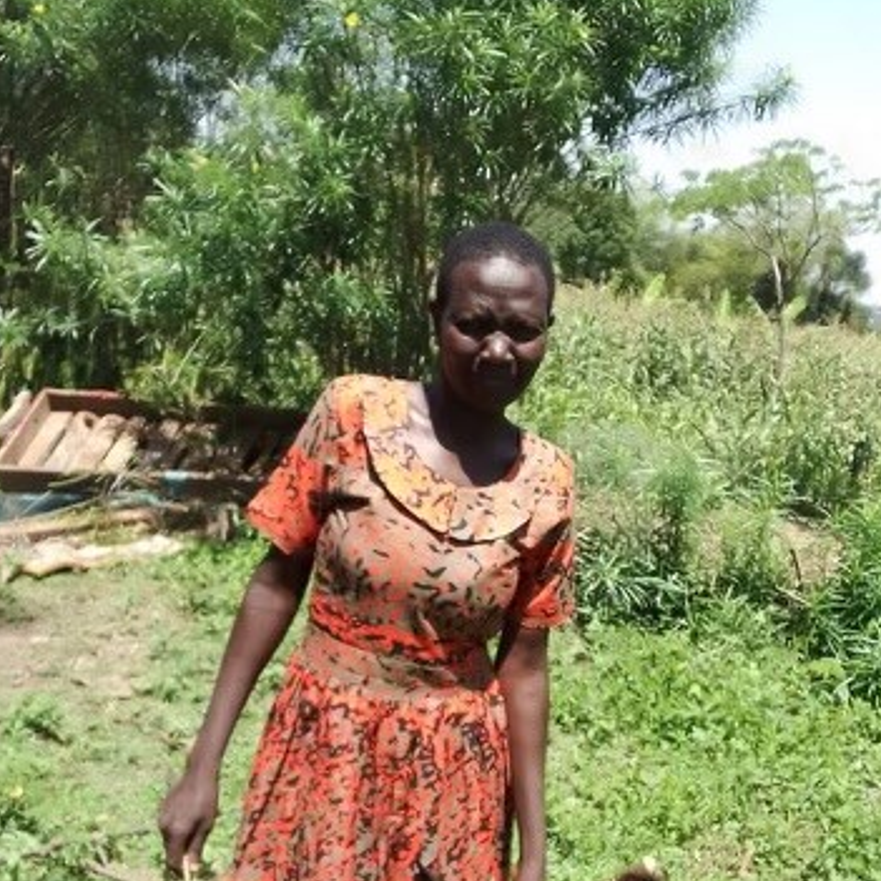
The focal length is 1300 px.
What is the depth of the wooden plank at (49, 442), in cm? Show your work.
Endpoints: (63, 411), (33, 467)
Real size ≈ 41.2 cm
Size in the image = √((63 − 33)² + (467 − 411)²) = 64 px
Depth = focal length × real size / size in the image = 1300 × 41.2 / 64 = 836.9 cm
